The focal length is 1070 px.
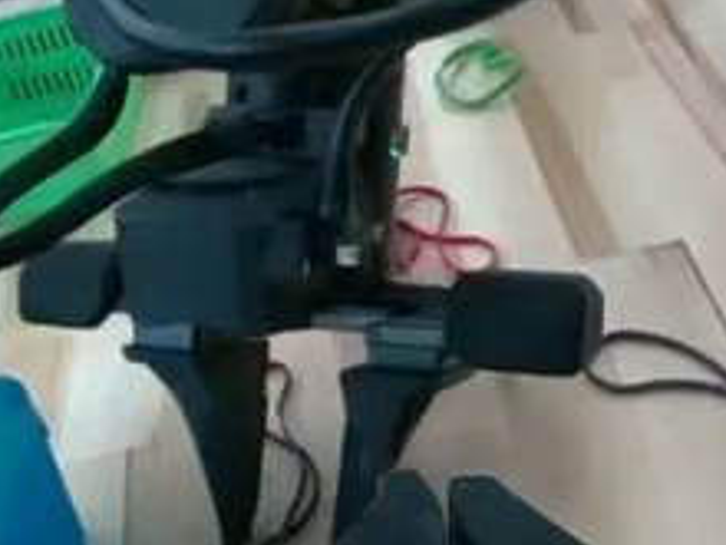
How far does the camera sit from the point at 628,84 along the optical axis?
52.9cm

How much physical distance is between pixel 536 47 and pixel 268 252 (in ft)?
1.094

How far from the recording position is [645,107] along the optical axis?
511 mm

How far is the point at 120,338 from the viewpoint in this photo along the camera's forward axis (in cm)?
46.9

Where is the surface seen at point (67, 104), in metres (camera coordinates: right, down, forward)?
(-0.178, -0.101, 0.648)

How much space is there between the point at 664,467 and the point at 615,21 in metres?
0.303

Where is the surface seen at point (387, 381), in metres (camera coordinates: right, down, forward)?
(0.007, 0.034, 0.328)

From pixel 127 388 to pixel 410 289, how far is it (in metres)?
0.164

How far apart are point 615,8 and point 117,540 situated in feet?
1.270

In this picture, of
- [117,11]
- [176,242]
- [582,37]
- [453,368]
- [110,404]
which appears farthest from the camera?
[582,37]

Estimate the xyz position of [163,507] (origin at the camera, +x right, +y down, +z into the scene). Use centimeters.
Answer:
(-7.3, 8.6, 38.7)

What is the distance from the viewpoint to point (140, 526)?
38.1cm

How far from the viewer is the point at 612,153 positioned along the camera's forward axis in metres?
0.487

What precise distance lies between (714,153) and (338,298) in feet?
0.777

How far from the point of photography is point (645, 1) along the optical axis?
0.585 metres

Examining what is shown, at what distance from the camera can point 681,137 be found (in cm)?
48.5

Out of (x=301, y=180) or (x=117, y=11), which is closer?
(x=117, y=11)

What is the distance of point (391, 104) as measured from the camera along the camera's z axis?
1.120 feet

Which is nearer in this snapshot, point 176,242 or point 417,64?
point 176,242

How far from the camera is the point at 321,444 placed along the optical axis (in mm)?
393

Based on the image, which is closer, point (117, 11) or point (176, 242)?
point (117, 11)

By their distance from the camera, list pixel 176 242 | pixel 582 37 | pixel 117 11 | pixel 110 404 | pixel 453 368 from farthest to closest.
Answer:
pixel 582 37
pixel 110 404
pixel 453 368
pixel 176 242
pixel 117 11
